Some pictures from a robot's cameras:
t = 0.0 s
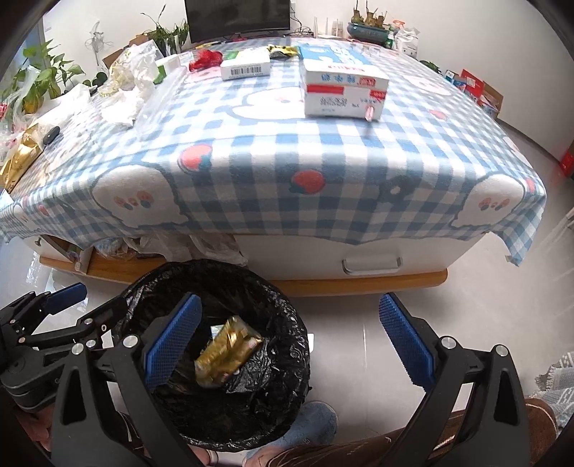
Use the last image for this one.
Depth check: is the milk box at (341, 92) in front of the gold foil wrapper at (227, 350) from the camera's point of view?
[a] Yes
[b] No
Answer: a
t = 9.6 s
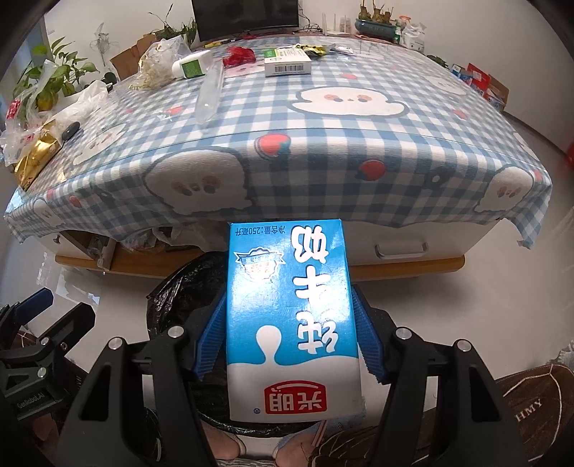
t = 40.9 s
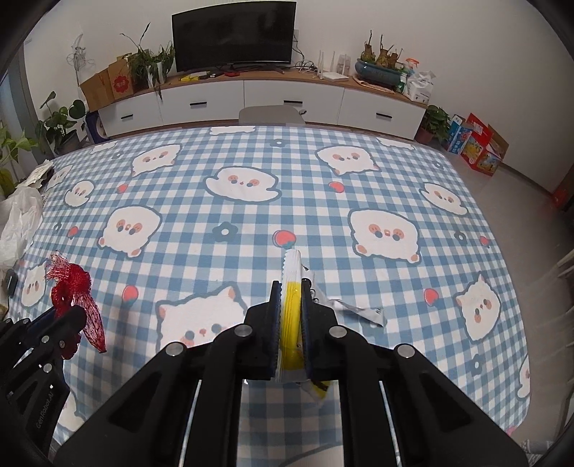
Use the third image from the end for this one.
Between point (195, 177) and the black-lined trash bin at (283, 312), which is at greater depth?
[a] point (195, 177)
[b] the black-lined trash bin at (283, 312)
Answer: b
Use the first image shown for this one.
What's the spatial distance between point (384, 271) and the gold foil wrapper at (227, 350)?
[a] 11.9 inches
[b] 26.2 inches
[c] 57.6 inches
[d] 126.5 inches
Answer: a
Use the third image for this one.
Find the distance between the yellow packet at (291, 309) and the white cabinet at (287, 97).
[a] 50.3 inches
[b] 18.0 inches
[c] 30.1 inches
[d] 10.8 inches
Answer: a
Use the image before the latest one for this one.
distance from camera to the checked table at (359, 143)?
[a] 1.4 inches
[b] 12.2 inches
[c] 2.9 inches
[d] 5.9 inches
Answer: d
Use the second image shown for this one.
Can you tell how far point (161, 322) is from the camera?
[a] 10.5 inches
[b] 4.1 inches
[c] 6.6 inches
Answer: a
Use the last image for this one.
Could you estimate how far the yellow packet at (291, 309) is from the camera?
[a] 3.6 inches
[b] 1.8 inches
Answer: a
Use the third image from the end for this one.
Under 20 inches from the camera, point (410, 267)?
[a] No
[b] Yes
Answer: b
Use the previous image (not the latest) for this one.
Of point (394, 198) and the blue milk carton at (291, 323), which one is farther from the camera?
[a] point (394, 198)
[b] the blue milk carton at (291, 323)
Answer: a
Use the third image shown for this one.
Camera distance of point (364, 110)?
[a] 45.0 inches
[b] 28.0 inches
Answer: a
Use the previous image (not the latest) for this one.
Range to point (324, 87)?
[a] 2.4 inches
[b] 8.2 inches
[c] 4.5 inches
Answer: b
